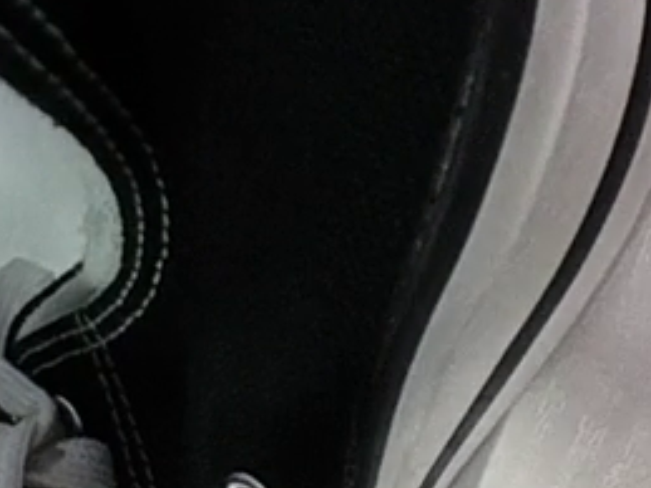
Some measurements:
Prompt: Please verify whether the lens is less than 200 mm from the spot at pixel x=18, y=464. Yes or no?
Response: yes

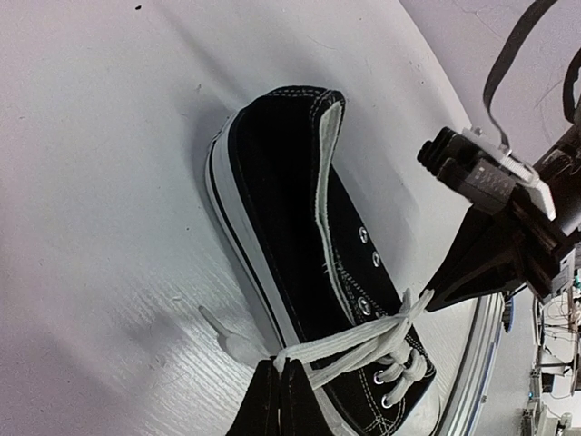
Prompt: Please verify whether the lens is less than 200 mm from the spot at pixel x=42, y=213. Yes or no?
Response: yes

